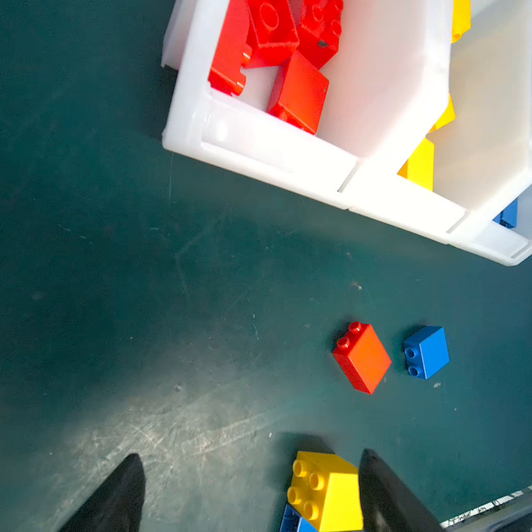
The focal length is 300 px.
Q1. If the camera image is displayed rotated a half-turn, which side, left or right, would the blue brick located at (425, 348) be on relative to the yellow brick located at (325, 483)?
A: left
B: right
A1. A: left

Q2. If the image is turned a quarter turn clockwise, does the yellow brick located at (325, 483) end up higher or lower than the blue brick located at (425, 348)?
A: lower
B: higher
A2. B: higher

